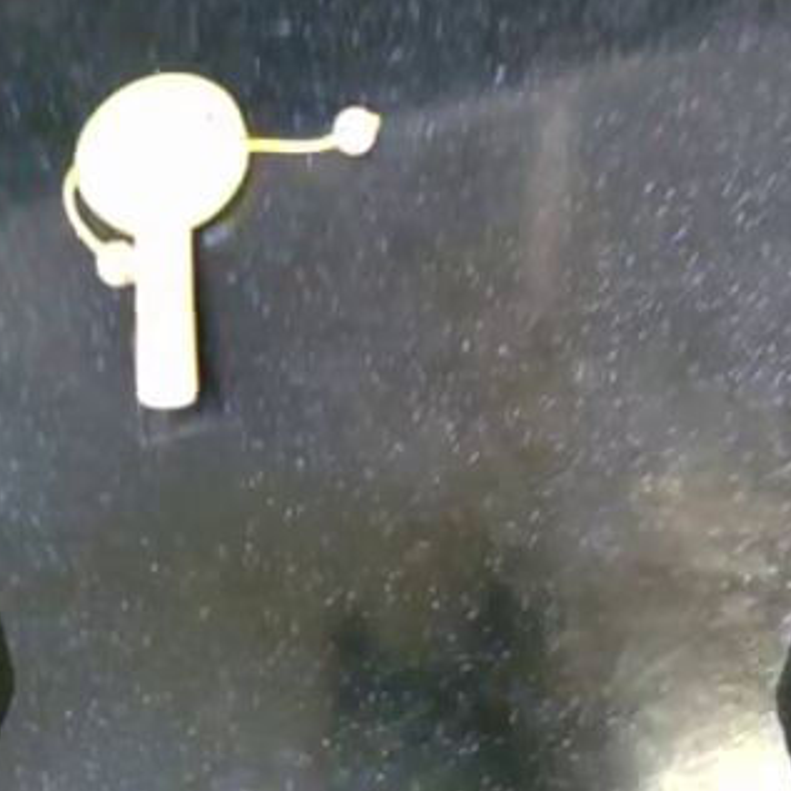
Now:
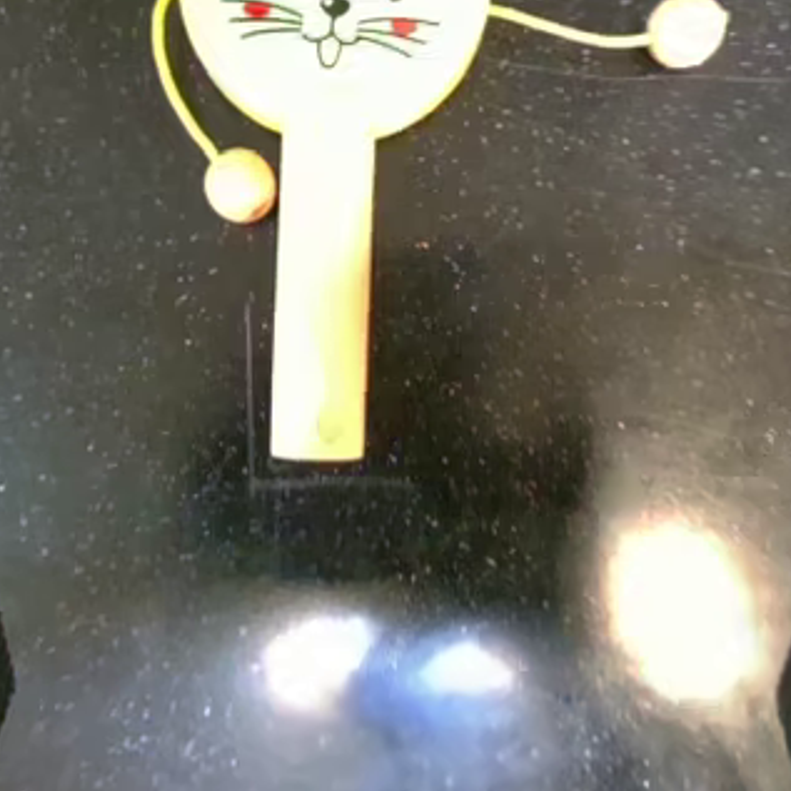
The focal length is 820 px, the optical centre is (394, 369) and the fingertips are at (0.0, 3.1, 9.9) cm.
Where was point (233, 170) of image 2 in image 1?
[110, 256]
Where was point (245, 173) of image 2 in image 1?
[118, 256]
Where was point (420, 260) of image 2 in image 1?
[230, 292]
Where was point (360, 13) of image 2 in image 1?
[169, 160]
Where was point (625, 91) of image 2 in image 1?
[338, 173]
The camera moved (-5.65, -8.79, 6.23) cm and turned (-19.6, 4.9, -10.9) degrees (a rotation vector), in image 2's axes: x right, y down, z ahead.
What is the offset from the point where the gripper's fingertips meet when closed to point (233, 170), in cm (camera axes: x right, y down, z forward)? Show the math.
In image 1: (110, 256)
Lens distortion: small
Corrected for the turn = (110, 256) rotated by (19.6, -4.9, 10.9) degrees = (46, -138)
Disparity in y = -138 - 170 = -308 px
Pixels from centre = -138 - 369 = -507 px
Depth = (focal length × move down - pixels from centre × move ahead) / disparity = (820 × (-8.79) - (-507) × 6.23) / (-308) = (-7207.8 - (-3158.61)) / (-308) = -4049.19 / (-308) = 13.1 cm
Right of the camera = (x - centre x) × depth / focal length = (233 - 394) × 13.1 / 820 = -2.6 cm
Down from the camera = (y - centre y) × depth / focal length = (170 - 369) × 13.1 / 820 = -3.2 cm
Offset = (right, down, depth) - fingertips = (-2.6, -3.2, 13.1) - (0.0, 3.1, 9.9) = (-2.6, -6.3, 3.2) cm
Would the fingertips close on that exact spot? no
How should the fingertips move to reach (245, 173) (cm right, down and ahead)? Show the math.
In image 1: (118, 256)
Lens distortion: small
Corrected for the turn = (118, 256) rotated by (19.6, -4.9, 10.9) degrees = (55, -135)
Disparity in y = -135 - 173 = -308 px
Pixels from centre = -135 - 369 = -504 px
Depth = (focal length × move down - pixels from centre × move ahead) / disparity = (820 × (-8.79) - (-504) × 6.23) / (-308) = (-7207.8 - (-3139.92)) / (-308) = -4067.88 / (-308) = 13.2 cm
Right of the camera = (x - centre x) × depth / focal length = (245 - 394) × 13.2 / 820 = -2.4 cm
Down from the camera = (y - centre y) × depth / focal length = (173 - 369) × 13.2 / 820 = -3.2 cm
Offset = (right, down, depth) - fingertips = (-2.4, -3.2, 13.2) - (0.0, 3.1, 9.9) = (-2.4, -6.3, 3.3) cm
Would the fingertips close on that exact spot? no
